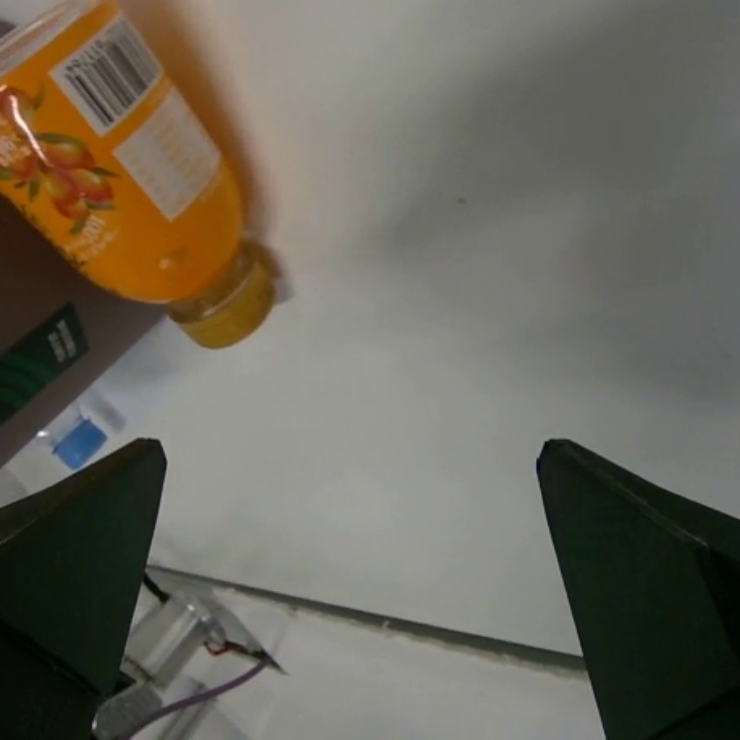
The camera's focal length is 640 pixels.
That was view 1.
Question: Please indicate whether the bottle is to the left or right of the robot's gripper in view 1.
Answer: left

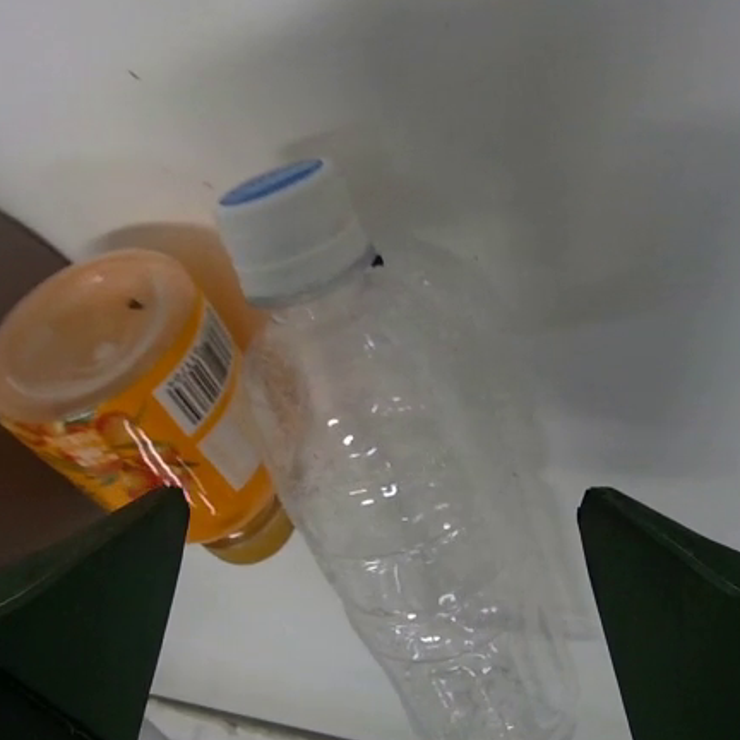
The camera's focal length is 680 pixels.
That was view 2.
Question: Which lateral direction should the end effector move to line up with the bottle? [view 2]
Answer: left

